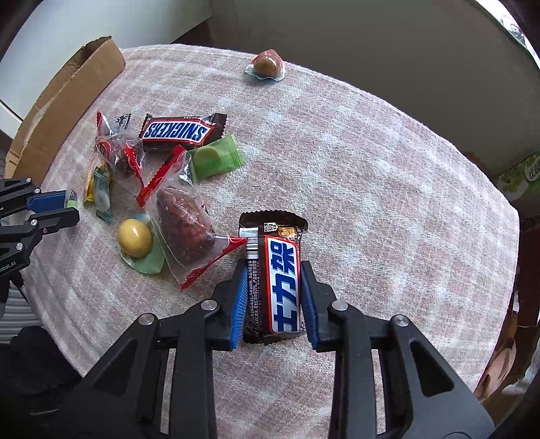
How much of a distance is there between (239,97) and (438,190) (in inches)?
7.77

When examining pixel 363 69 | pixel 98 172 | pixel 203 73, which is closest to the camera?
pixel 98 172

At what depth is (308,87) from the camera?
0.548ft

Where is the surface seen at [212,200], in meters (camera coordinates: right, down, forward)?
(-0.041, -0.009, 0.142)

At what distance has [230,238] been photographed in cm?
10.8

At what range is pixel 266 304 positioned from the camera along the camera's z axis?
99 mm

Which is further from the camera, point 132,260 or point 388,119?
point 388,119

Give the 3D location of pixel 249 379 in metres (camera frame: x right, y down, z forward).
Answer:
(-0.015, 0.113, 0.108)

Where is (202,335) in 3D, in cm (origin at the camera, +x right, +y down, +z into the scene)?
(-2.4, 4.2, 6.0)

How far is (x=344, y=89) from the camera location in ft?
0.55

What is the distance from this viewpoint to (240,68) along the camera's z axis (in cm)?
17.7

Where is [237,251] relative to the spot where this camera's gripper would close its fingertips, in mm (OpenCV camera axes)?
(-23, -12, 4)

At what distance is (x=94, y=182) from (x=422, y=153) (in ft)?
0.95

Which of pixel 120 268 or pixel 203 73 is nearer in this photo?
pixel 120 268

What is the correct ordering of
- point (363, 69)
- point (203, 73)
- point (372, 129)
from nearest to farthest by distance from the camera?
point (372, 129) → point (203, 73) → point (363, 69)

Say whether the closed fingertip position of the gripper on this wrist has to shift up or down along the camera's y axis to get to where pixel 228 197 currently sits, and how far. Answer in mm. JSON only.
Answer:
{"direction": "up", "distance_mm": 48}

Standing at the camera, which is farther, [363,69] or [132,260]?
[363,69]

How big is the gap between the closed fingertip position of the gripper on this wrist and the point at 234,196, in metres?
0.06

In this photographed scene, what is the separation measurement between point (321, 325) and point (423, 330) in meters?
0.12

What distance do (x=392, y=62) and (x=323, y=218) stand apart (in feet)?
1.74

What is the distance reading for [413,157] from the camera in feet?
0.48

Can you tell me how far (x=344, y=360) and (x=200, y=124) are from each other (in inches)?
6.38

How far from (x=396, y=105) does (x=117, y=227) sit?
2.269 feet

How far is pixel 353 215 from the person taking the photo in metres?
0.14

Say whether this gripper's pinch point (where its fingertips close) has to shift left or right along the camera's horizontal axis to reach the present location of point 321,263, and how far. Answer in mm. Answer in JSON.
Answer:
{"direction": "right", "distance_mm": 32}

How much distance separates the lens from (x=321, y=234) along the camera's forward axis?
13.5 centimetres

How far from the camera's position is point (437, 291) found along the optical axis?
0.392ft
